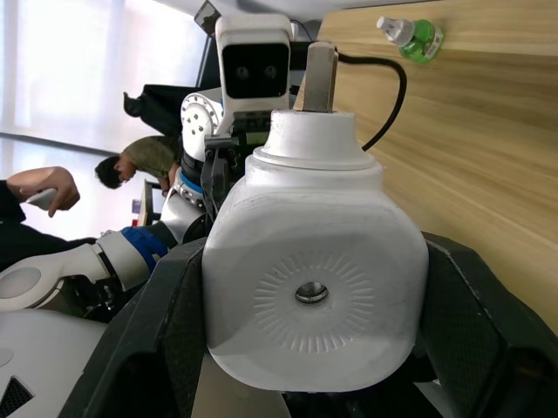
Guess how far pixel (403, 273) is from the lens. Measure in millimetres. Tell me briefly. 81 millimeters.
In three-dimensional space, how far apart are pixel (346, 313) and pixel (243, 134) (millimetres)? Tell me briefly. roughly 170 millimeters
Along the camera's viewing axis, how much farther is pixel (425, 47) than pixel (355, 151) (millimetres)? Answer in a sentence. The gap is 311 millimeters.
